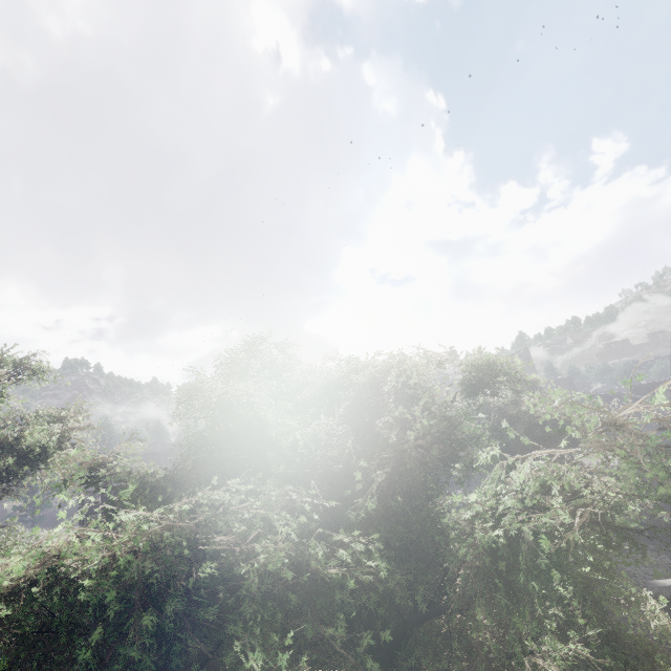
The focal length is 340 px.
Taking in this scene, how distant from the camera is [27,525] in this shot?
107ft

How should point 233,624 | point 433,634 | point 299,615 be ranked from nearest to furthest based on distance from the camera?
point 233,624, point 299,615, point 433,634

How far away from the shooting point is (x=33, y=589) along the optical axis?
6.77 feet

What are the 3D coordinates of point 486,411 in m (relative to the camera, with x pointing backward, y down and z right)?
(-16.59, 3.76, 7.49)

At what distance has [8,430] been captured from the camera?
676 cm

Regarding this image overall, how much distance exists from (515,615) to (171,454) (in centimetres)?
5979

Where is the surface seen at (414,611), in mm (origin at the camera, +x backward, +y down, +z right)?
(-4004, 3297, 945)

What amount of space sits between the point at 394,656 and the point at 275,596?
2.53 meters

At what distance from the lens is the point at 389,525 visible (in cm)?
348

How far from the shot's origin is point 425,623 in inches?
153

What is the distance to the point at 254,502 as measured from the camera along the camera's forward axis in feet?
7.77

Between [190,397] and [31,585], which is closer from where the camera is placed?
[31,585]

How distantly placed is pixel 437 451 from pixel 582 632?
3014mm

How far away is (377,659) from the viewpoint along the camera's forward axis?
3.62 meters

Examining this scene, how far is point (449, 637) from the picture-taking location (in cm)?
404

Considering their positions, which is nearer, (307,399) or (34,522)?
(307,399)

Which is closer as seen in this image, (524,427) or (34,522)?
(524,427)

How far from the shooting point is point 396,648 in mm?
3824

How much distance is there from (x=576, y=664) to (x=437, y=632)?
158 cm

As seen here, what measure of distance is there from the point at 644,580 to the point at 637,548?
15018 millimetres

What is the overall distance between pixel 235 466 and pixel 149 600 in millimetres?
2049

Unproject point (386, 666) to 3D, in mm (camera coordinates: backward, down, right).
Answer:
(-3604, 3553, 546)

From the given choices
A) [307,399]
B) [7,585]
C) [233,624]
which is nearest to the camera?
[233,624]
